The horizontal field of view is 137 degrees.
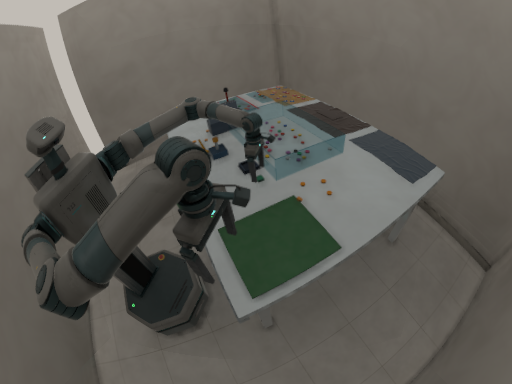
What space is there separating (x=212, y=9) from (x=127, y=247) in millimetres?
3092

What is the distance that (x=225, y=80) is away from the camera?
9.200ft

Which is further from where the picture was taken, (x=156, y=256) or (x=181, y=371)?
(x=156, y=256)

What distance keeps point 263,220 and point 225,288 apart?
1.065 feet

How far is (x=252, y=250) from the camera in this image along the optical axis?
2.583 feet

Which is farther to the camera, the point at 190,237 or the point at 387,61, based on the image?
the point at 387,61

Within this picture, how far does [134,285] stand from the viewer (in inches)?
42.46

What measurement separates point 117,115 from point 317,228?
2882 millimetres

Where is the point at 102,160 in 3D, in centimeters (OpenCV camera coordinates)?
(-57.6, -11.8, 65.4)

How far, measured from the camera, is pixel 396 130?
5.527 feet

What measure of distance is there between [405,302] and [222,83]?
3295 millimetres

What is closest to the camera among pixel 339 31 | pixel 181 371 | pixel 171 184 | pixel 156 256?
pixel 171 184

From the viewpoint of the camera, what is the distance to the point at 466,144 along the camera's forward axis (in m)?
1.049

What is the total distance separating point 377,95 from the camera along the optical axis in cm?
171.0

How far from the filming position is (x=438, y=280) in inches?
45.16

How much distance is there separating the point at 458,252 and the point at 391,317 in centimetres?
96.7

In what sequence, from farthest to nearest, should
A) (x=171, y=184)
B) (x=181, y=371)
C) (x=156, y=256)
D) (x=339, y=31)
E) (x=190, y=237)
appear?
(x=339, y=31), (x=156, y=256), (x=181, y=371), (x=190, y=237), (x=171, y=184)

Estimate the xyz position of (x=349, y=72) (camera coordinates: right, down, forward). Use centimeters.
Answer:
(99.6, -127.3, 188.4)

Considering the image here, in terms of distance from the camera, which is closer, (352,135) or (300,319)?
(300,319)

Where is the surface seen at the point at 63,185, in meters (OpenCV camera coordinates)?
(-0.636, -0.021, 0.504)

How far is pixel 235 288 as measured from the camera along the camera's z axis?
688 millimetres

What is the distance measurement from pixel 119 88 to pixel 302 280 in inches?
116.14

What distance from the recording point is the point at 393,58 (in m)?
1.339
